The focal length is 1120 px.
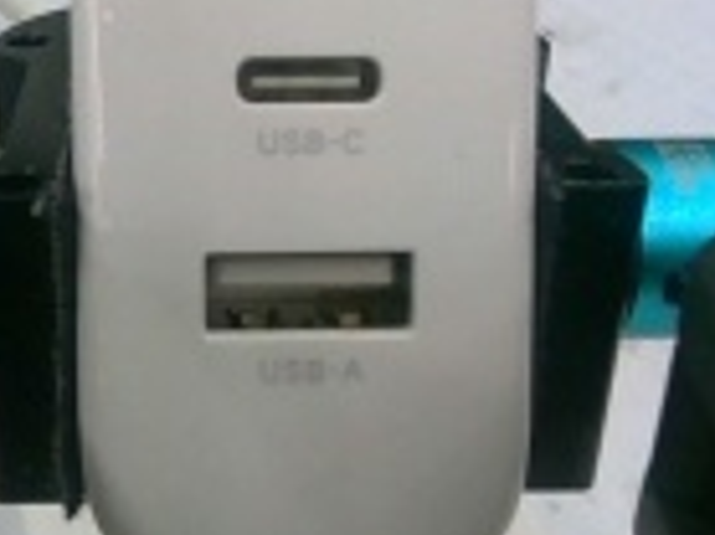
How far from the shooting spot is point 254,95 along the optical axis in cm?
8.4

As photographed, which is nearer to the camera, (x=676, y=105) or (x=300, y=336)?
(x=300, y=336)

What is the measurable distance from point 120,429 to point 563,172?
0.133 ft

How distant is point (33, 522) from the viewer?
20.9cm

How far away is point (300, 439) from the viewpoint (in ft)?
0.294

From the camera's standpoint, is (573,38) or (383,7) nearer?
(383,7)

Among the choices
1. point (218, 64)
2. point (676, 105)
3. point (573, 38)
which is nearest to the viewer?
point (218, 64)

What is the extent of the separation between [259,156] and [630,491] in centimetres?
18.0

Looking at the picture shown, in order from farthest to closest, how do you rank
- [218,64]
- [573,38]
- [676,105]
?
1. [573,38]
2. [676,105]
3. [218,64]

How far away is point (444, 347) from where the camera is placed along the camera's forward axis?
0.090 metres

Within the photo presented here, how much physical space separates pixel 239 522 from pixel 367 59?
38mm

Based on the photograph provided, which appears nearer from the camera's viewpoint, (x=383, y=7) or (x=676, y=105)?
(x=383, y=7)

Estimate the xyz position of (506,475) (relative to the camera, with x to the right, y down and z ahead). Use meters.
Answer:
(0.011, 0.016, 0.092)

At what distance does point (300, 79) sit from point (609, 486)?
180 mm

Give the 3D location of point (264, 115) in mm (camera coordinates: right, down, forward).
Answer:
(-7, -12, 84)

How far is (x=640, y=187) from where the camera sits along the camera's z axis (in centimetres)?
9.0

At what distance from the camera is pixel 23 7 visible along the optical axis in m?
0.382

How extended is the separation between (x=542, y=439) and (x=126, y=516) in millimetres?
36

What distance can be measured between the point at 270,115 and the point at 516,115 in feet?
0.061

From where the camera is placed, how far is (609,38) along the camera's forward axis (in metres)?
0.352

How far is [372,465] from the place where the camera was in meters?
0.091

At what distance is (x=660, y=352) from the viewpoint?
0.270m

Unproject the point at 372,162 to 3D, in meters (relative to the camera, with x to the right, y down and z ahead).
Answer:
(0.001, -0.008, 0.086)
